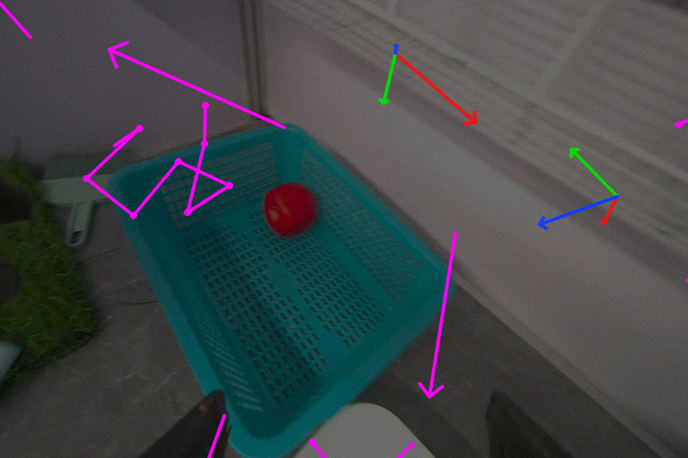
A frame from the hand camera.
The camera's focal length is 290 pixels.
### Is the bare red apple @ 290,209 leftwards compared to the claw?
Yes

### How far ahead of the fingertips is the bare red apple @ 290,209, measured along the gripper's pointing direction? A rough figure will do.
~0.33 meters

